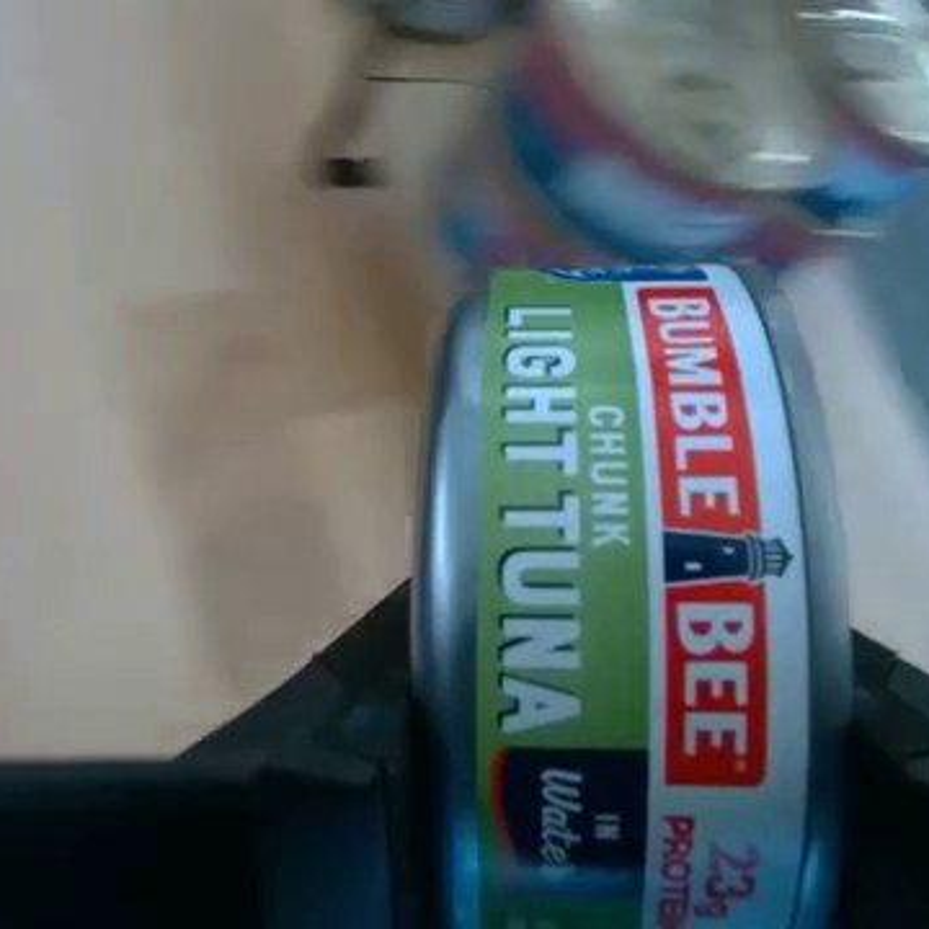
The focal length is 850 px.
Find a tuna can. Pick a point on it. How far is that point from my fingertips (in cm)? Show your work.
Where the fingertips would meet: at (565, 606), depth ~ 10.9 cm
Tuna can: at (630, 569), depth ~ 7.3 cm
Forward = object depth - fingertip depth = 7.3 - 10.9 = -3.6 cm
Right of the fingertips ~ 0.2 cm
Down from the fingertips ~ -0.9 cm
Distance = sqrt(forward**2 + right**2 + down**2) = sqrt((-3.6)**2 + 0.2**2 + (-0.9)**2) = 3.7 cm
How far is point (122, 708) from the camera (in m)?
0.220
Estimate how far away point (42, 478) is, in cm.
23.1
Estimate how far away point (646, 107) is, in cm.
20.3
